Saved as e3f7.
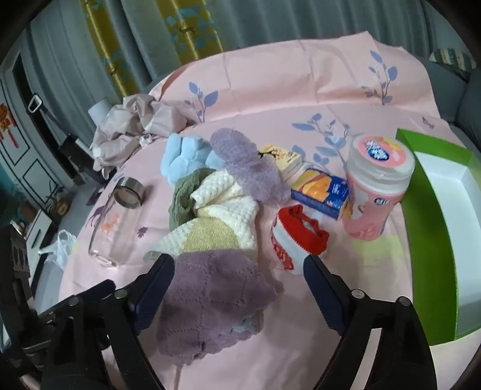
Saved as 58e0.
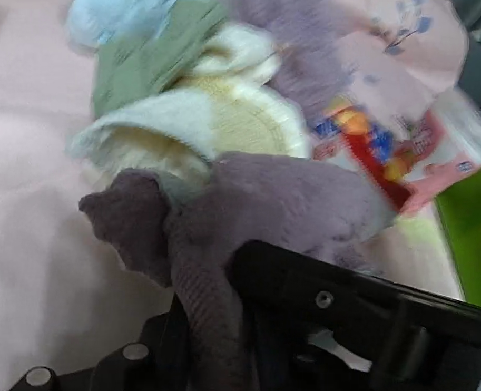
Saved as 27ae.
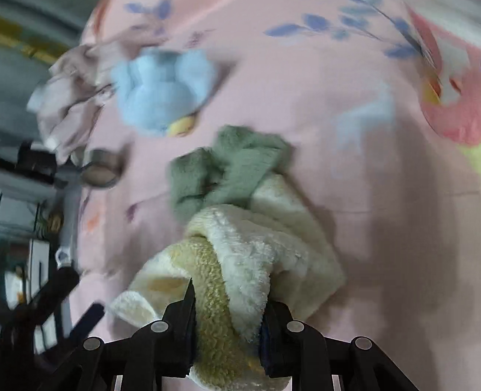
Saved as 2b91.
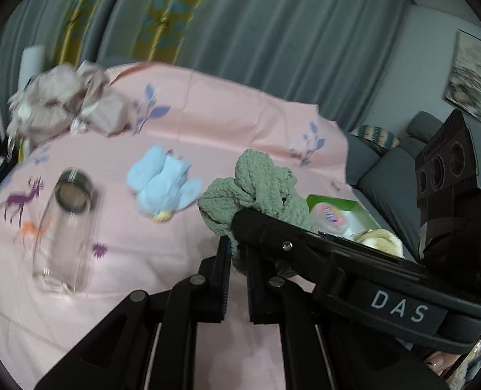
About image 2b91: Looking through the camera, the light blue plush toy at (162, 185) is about 10.3 in away.
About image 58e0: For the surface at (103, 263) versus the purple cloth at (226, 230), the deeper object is the surface at (103, 263).
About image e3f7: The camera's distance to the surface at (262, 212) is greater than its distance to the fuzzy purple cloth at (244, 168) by 2.1 in.
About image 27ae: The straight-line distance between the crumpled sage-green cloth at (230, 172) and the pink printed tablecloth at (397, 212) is 4.0 in.
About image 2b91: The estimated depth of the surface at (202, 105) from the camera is 21.2 in.
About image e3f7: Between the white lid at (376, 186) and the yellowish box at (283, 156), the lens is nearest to the white lid.
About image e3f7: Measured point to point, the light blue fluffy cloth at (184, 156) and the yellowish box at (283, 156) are 6.0 in apart.
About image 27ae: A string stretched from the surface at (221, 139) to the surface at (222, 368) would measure 5.2 in.
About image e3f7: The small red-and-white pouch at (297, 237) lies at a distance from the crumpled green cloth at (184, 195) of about 5.1 in.
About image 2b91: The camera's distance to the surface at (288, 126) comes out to 26.3 in.
